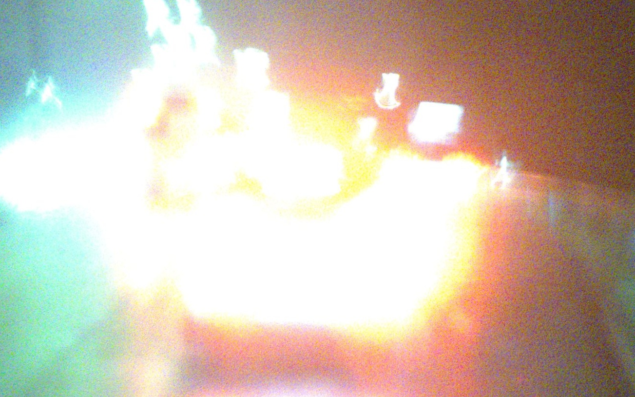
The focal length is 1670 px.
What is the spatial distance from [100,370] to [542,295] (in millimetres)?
7399

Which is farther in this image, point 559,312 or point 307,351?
point 559,312

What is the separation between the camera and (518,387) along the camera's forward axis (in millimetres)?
10992

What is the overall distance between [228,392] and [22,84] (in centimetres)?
3663

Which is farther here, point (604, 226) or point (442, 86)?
point (442, 86)

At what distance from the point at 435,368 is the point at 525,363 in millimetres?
991

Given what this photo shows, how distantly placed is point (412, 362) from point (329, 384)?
0.95m

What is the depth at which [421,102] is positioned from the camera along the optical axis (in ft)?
243

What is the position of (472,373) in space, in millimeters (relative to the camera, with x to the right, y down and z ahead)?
(1090, 1221, 11735)

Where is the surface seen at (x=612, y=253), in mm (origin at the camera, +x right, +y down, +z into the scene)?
(4300, 798, 24417)

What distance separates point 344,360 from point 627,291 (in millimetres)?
7124

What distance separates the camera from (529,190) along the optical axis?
4387 centimetres

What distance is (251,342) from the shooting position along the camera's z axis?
1140cm

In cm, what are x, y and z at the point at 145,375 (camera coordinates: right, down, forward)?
(-116, 119, 1135)

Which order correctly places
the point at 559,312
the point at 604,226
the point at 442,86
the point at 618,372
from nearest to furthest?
the point at 618,372 < the point at 559,312 < the point at 604,226 < the point at 442,86

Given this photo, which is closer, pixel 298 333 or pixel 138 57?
pixel 298 333

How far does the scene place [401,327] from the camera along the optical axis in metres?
11.5

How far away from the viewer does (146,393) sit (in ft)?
35.1

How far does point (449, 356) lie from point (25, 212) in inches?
1055

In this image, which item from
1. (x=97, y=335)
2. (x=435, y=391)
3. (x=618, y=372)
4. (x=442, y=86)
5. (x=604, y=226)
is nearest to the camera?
(x=435, y=391)

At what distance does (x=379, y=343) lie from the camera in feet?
37.6

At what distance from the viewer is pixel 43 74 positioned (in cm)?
4651

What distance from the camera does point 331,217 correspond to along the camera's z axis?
38.0ft
